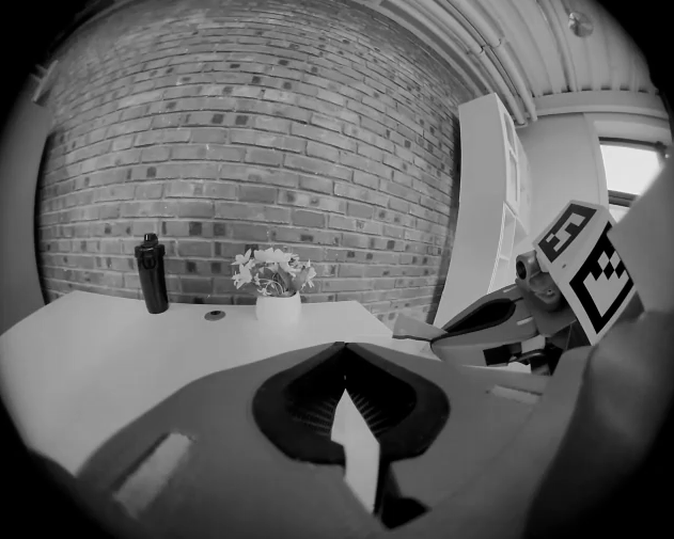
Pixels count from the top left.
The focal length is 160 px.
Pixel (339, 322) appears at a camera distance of 17.5 inches.
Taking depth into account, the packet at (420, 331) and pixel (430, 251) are 29.5 inches apart.
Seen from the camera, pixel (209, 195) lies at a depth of 14.6 inches.
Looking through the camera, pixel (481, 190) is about 22.3 inches away.
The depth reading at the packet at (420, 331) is 5.9 inches.
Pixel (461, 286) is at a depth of 27.0 inches.
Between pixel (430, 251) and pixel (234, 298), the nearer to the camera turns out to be pixel (234, 298).
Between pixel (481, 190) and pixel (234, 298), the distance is 44.5 inches.
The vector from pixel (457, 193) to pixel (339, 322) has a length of 38.3 inches.
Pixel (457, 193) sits 29.8 inches from the camera.
